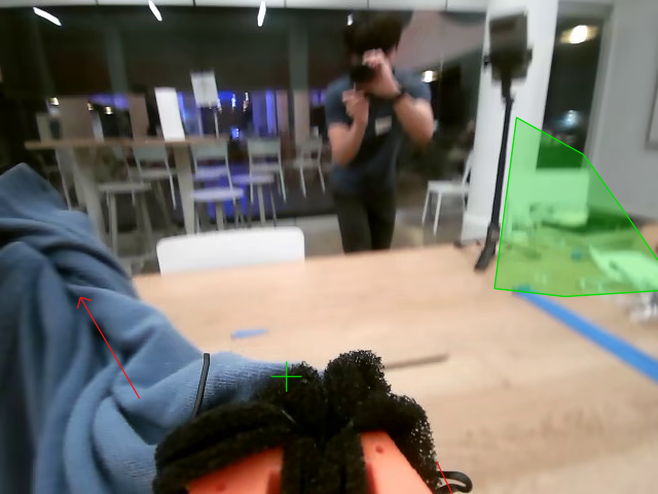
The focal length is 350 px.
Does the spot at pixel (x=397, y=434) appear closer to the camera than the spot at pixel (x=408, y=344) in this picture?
Yes
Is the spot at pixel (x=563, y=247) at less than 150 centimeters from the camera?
Yes
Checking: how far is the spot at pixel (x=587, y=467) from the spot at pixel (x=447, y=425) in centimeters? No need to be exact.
14
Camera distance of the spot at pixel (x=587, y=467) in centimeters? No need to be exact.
36
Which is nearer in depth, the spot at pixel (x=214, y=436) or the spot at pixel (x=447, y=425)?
spot at pixel (x=214, y=436)
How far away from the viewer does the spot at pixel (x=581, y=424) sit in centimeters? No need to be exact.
41
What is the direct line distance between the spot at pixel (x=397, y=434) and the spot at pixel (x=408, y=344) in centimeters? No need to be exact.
53
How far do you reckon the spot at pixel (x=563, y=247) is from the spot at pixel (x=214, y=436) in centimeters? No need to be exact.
116
